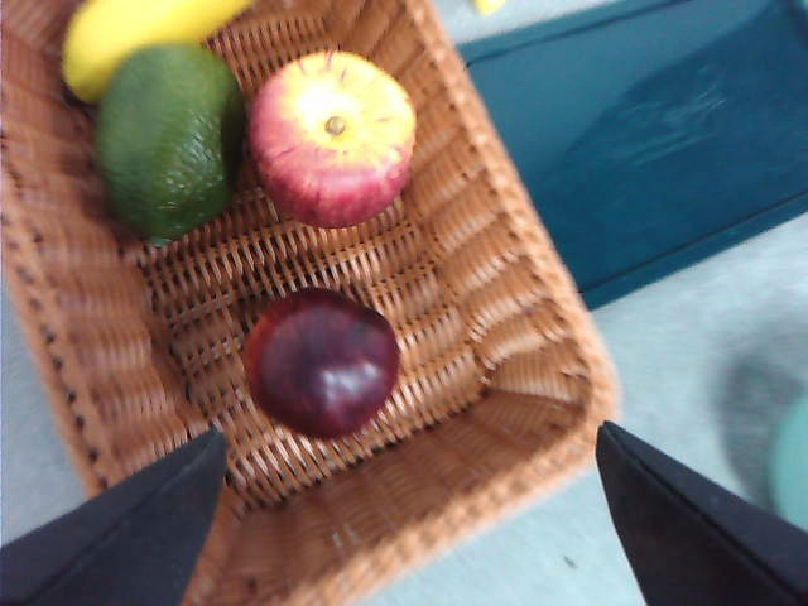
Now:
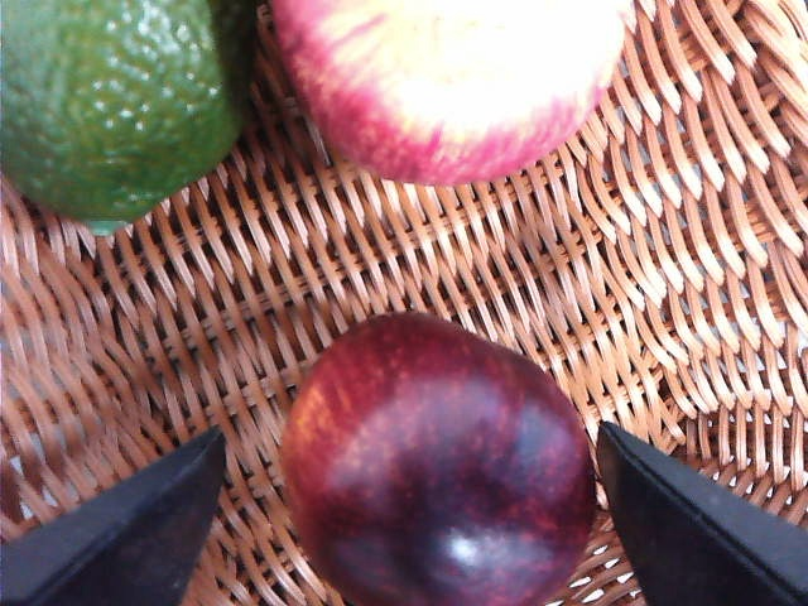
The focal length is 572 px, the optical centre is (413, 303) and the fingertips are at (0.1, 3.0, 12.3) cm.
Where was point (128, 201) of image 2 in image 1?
[175, 228]
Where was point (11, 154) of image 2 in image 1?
[123, 203]
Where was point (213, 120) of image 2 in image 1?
[218, 191]
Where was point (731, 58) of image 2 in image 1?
[472, 169]
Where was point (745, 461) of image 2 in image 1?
[517, 388]
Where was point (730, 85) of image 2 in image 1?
[473, 181]
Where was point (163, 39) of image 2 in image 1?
[200, 155]
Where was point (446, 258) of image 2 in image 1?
[344, 274]
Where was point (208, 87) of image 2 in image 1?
[218, 176]
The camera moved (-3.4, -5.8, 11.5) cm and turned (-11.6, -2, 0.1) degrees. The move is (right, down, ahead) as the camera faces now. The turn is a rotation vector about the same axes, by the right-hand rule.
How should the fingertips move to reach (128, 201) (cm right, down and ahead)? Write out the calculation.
Match in image 1: (175, 228)
Lens distortion: small
Without the rotation = (175, 228) rotated by (11.6, 2, -0.1) degrees = (187, 108)
Shift in y = 108 - 201 = -93 px
Pixels from centre = 108 - 303 = -195 px
Depth = (focal length × move down - pixels from centre × move ahead) / shift = (572 × (-5.8) - (-195) × 11.5) / (-93) = (-3317.6 - (-2242.5)) / (-93) = -1075.1 / (-93) = 11.6 cm
Right of the camera = (x - centre x) × depth / focal length = (128 - 413) × 11.6 / 572 = -5.8 cm
Down from the camera = (y - centre y) × depth / focal length = (201 - 303) × 11.6 / 572 = -2.1 cm
From the fingertips = (right, down, depth) - fingertips = (-5.8, -2.1, 11.6) - (0.1, 3.0, 12.3) = (-5.9, -5.1, -0.7) cm
Between the fingers? no
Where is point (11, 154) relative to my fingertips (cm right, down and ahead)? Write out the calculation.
Match in image 1: (123, 203)
Lens distortion: small
Without the rotation = (123, 203) rotated by (11.6, 2, -0.1) degrees = (132, 81)
Shift in x = 132 - 11 = 121 px
Pixels from centre = 132 - 413 = -281 px
Depth = (focal length × move right - pixels from centre × move ahead) / shift = (572 × (-3.4) - (-281) × 11.5) / 121 = (-1944.8 - (-3231.5)) / 121 = 1286.7 / 121 = 10.6 cm
Right of the camera = (x - centre x) × depth / focal length = (11 - 413) × 10.6 / 572 = -7.4 cm
Down from the camera = (y - centre y) × depth / focal length = (154 - 303) × 10.6 / 572 = -2.8 cm
From the fingertips = (right, down, depth) - fingertips = (-7.4, -2.8, 10.6) - (0.1, 3.0, 12.3) = (-7.5, -5.8, -1.7) cm
Between the fingers? no
